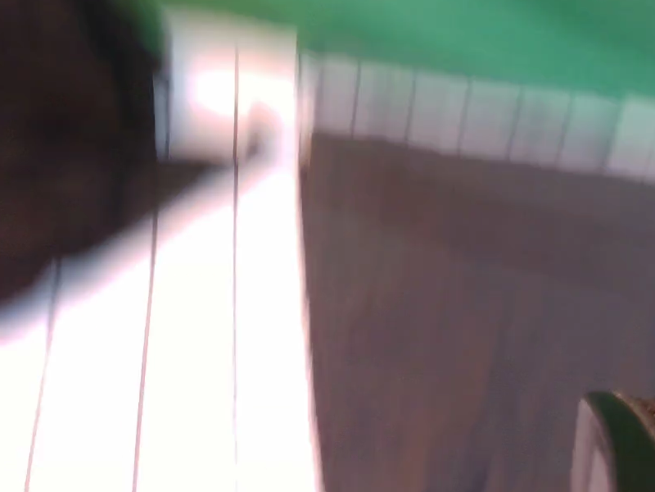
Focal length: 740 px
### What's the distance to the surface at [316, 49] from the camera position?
approximately 603 mm

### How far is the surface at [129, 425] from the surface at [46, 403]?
approximately 42 mm

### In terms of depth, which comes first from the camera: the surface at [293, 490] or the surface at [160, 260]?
the surface at [293, 490]

